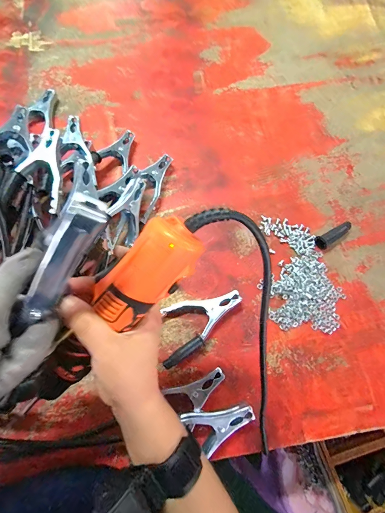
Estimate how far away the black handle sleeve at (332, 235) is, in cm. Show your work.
Endpoints: (315, 245), (351, 227)
True size ≈ 6.5 cm
Size in pixels = √((351 - 315)² + (245 - 227)²) = 40 px
Focal length ≈ 280 px
Depth = focal length · true size / size in pixels = 280 · 6.5 / 40 = 45.5 cm
